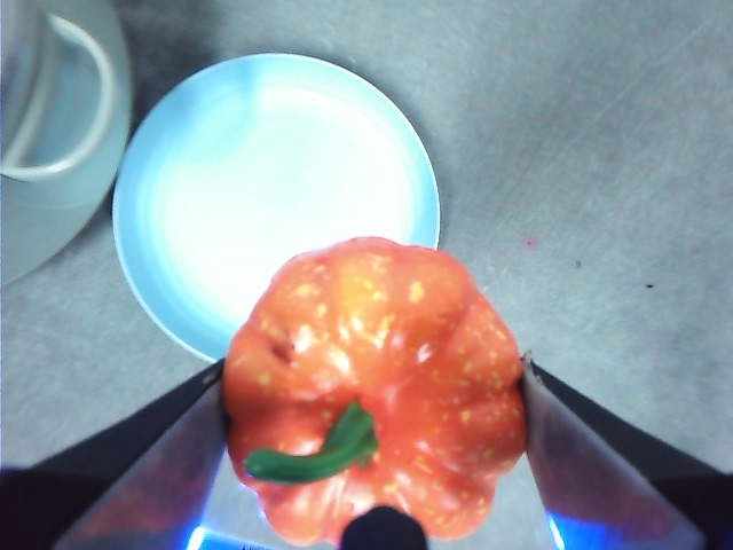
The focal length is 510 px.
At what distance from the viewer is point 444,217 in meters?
0.355

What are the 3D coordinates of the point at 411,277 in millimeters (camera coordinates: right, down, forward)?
(8, 1, 121)

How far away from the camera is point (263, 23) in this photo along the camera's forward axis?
347mm

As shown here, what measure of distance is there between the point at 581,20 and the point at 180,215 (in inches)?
11.96

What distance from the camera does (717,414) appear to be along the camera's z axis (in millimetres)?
368

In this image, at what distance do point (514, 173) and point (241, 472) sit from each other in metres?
0.293

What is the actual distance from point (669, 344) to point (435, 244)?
18.5 cm

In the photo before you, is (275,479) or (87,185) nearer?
(275,479)

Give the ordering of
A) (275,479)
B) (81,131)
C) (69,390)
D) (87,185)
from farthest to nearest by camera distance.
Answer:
(69,390), (87,185), (81,131), (275,479)

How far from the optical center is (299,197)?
347mm

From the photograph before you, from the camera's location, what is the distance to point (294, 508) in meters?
0.118

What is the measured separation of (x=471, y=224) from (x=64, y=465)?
305mm

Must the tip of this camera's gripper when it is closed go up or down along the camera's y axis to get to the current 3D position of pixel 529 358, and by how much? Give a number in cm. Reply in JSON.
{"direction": "down", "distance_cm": 3.3}

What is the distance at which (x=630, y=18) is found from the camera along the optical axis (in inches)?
14.17

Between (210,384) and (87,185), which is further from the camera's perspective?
(87,185)

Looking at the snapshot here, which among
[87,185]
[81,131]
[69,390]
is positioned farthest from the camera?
[69,390]

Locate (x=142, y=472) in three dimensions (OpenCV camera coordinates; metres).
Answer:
(-0.040, 0.034, 0.089)

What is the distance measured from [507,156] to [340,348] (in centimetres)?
28.0

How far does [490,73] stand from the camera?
35.5 centimetres

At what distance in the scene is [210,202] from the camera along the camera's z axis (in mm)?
343

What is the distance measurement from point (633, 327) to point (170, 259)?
0.319m

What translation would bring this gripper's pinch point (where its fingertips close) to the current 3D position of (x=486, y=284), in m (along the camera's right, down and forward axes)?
(0.076, -0.018, 0.223)

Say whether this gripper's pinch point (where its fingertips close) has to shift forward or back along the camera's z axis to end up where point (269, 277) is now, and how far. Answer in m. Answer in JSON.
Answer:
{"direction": "forward", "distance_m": 0.212}

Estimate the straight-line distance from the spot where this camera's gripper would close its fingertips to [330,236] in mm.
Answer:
223

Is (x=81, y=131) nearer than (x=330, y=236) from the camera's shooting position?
Yes

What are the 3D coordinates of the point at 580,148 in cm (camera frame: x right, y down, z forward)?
(14.1, -8.6, 35.9)

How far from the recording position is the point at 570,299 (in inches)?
14.15
